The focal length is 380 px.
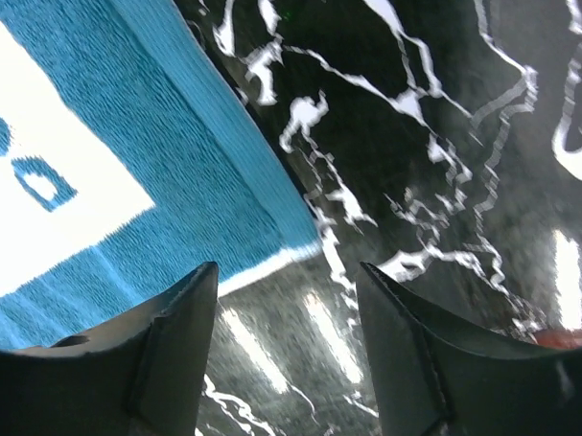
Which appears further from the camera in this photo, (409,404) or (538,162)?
(538,162)

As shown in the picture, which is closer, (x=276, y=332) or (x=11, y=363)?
(x=11, y=363)

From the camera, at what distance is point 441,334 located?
0.257ft

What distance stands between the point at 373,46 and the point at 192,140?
7.0 centimetres

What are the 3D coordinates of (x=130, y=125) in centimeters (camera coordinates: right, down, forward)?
(-5.9, -3.4, 13.7)

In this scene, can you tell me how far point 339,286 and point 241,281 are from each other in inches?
1.80

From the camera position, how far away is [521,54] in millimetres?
111

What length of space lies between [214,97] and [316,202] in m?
0.05

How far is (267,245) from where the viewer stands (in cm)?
16.2

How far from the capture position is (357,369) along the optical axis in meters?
0.20

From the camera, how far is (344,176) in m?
0.14

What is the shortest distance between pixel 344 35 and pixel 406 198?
6.2 cm

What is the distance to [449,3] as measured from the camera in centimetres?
10.6

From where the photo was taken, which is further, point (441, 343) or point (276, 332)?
point (276, 332)

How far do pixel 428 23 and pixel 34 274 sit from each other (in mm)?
205

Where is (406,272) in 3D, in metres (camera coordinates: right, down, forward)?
(0.050, 0.024, 0.162)

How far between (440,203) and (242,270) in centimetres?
8.9

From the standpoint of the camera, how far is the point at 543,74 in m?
0.11

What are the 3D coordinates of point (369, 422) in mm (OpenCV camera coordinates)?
(49, 128, 232)

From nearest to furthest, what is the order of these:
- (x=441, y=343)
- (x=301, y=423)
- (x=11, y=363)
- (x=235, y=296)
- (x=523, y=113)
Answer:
1. (x=11, y=363)
2. (x=441, y=343)
3. (x=523, y=113)
4. (x=235, y=296)
5. (x=301, y=423)

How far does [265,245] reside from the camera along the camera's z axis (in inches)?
6.37

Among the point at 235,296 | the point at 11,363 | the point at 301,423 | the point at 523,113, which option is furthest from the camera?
the point at 301,423

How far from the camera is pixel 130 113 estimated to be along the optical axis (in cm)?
13.5
